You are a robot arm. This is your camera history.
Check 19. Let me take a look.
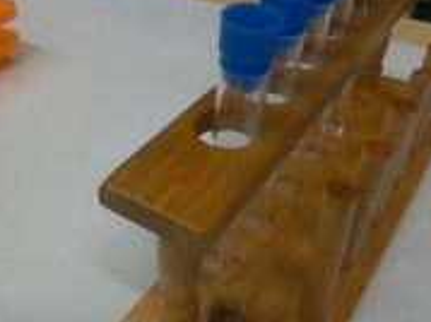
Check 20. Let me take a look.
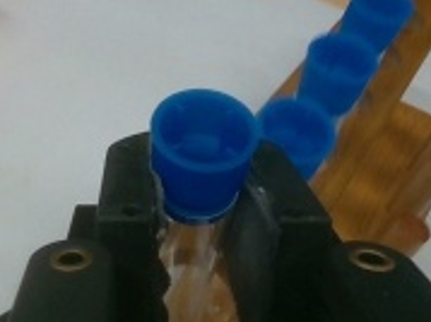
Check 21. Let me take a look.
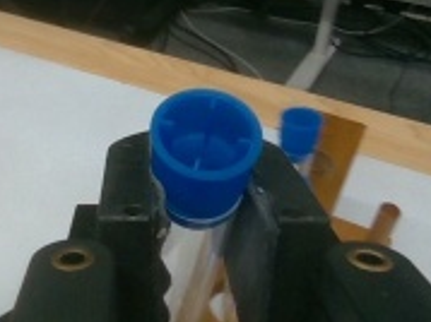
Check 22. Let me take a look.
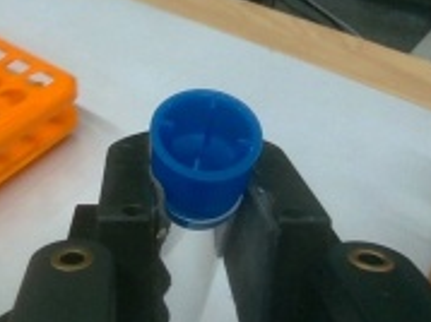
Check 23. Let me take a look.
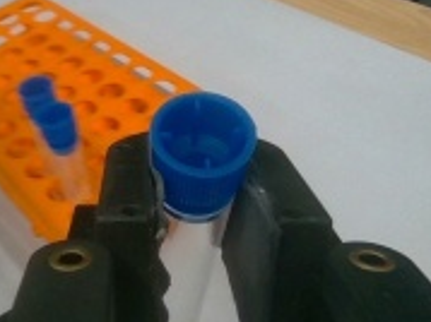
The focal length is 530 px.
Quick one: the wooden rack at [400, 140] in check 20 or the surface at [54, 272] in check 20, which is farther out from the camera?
The wooden rack at [400, 140] in check 20

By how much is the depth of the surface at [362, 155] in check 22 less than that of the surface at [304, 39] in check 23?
79 millimetres

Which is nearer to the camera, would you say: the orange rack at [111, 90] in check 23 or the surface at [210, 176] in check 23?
The surface at [210, 176] in check 23

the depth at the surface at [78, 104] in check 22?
369 millimetres

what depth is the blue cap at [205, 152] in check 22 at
96 millimetres

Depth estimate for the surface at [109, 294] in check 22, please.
62 millimetres

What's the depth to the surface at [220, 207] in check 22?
89 millimetres

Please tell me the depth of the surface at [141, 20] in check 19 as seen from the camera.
448 millimetres

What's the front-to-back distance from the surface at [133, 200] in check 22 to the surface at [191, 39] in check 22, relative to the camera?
362 millimetres

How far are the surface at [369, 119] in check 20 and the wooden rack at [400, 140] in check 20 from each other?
107 millimetres

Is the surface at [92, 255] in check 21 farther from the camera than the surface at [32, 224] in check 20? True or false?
False

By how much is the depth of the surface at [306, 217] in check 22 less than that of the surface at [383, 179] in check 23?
253 millimetres

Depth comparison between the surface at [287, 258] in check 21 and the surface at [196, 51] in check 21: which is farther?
The surface at [196, 51] in check 21

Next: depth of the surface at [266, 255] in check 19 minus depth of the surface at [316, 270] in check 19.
44 millimetres

